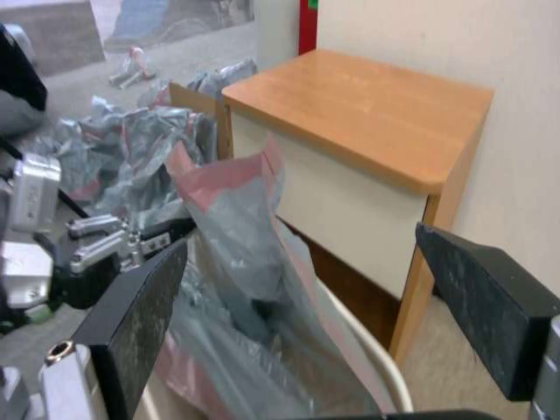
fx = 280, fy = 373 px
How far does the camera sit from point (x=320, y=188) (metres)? Around 0.478 m.
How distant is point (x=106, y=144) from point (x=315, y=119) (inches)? Around 38.8 in.
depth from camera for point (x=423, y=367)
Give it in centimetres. 68.3 cm, roughly.
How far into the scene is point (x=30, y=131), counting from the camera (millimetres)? Looks like 1319 mm.
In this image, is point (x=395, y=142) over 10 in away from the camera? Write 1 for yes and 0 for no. 1
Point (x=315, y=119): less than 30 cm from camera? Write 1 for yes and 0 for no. 0
